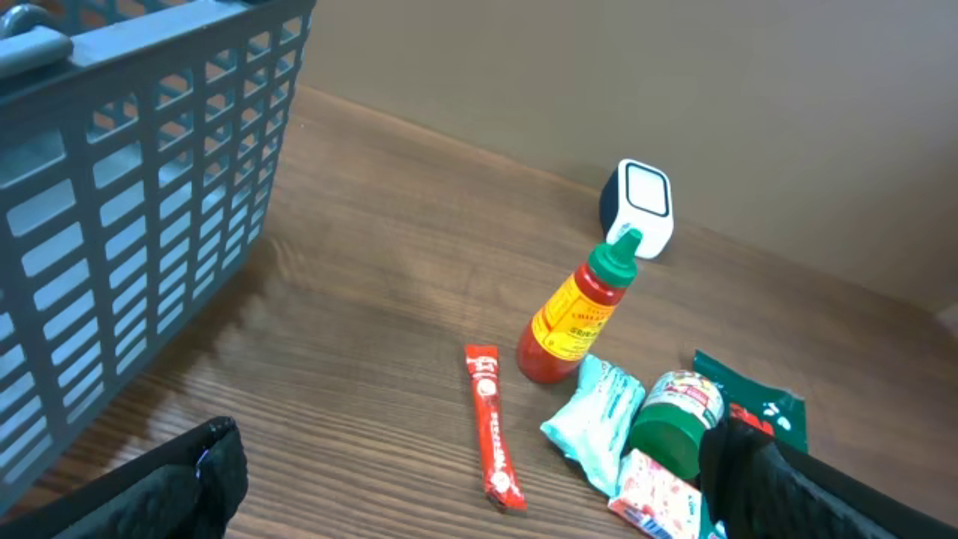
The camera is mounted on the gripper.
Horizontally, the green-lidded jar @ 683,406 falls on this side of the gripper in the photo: right
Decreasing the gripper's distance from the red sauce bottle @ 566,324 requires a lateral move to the right.
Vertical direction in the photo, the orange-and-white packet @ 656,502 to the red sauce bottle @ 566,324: up.
